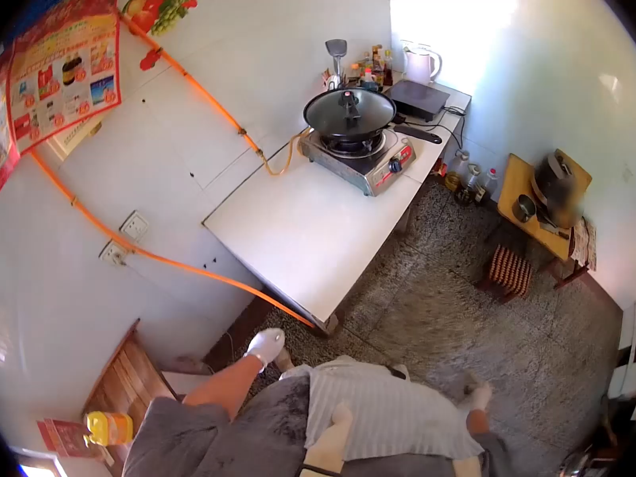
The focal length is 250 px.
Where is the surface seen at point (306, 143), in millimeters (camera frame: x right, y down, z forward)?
(-44, -363, 891)

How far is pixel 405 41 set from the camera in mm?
1145

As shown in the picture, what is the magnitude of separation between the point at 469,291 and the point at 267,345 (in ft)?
4.340

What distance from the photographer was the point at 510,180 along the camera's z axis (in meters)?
1.132

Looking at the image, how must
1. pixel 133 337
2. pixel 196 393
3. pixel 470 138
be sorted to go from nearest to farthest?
pixel 196 393
pixel 133 337
pixel 470 138

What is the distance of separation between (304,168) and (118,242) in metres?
0.710

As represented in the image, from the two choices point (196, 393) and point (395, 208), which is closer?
point (196, 393)

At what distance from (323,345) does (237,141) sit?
1.117 meters

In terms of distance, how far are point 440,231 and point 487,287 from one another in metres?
0.519

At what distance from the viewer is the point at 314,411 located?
0.217 m

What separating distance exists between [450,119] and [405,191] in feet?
2.060

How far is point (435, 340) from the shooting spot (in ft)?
3.908

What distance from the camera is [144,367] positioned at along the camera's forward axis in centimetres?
67.1

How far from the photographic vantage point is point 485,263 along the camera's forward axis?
54.71 inches

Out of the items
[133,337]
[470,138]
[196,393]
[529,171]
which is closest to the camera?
[196,393]

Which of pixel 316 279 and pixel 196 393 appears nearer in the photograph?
pixel 196 393

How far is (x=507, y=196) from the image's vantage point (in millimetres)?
1106

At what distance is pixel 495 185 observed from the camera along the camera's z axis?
151.4 centimetres

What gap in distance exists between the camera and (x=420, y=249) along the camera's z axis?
1516 mm

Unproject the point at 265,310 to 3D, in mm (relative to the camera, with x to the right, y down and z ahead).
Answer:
(-322, 438, 1426)

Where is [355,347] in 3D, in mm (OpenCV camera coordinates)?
(210, 612, 1266)

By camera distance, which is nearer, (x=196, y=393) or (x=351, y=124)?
(x=196, y=393)

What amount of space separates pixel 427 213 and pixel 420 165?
2.837 ft
